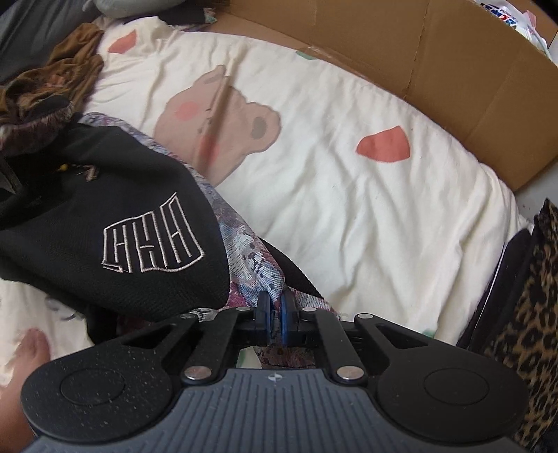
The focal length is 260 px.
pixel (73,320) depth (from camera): 22.1 cm.
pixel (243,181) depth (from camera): 28.4 cm.
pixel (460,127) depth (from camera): 28.4 cm.
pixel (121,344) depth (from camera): 6.4 cm.
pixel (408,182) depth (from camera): 27.3 cm.
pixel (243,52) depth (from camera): 37.1 cm.
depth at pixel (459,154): 27.5 cm.
